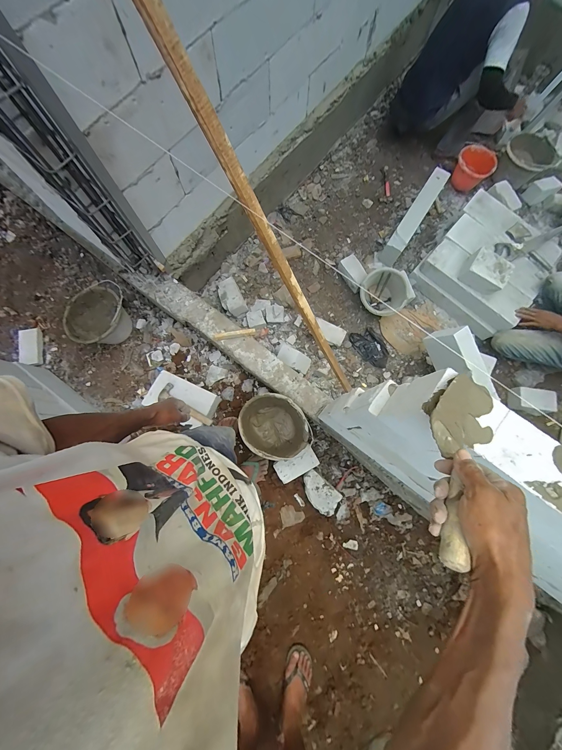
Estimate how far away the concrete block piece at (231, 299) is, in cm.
166.3
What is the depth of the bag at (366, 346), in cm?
164.6
